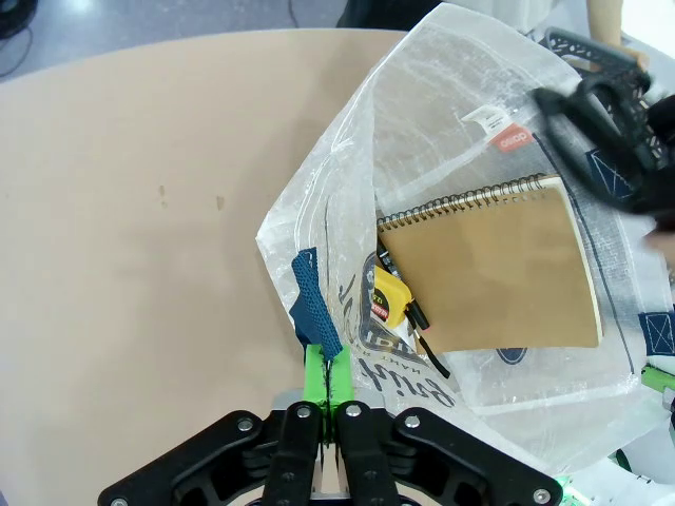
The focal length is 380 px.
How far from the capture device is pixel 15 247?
0.301m

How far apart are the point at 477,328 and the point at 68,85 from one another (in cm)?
48.5

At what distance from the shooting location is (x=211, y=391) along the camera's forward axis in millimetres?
345

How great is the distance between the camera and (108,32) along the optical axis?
3.708 ft

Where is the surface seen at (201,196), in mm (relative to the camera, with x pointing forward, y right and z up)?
(349, -130, 59)

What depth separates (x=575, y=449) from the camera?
235 mm

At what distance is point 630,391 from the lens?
9.00 inches

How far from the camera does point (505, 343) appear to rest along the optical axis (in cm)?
29.9

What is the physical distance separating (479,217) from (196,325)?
0.267 meters

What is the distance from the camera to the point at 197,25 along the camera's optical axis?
3.948 feet

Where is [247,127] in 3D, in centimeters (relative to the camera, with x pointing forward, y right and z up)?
(36.0, -8.9, 13.1)

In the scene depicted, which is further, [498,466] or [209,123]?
[209,123]

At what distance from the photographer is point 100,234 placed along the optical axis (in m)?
0.326

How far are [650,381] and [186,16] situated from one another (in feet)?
5.382

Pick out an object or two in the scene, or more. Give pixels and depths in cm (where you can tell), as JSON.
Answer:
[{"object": "brown spiral notebook", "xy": [489, 263], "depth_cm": 27.7}, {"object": "navy strap", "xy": [313, 306]}]

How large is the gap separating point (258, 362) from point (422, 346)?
160 mm

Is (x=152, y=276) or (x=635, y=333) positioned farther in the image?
(x=152, y=276)
